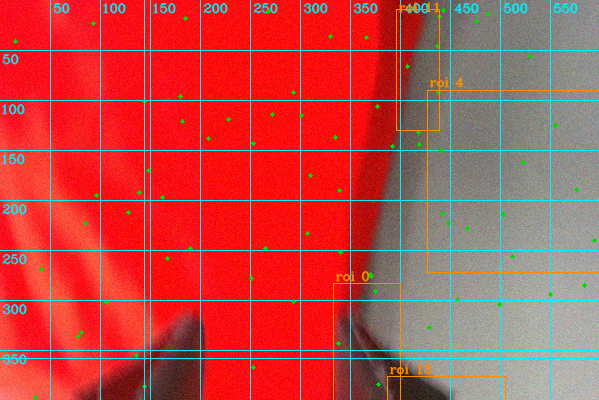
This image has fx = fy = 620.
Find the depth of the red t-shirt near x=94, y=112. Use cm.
21.1 centimeters.

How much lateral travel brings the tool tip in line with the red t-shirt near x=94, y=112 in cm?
6.1 centimeters to the left.

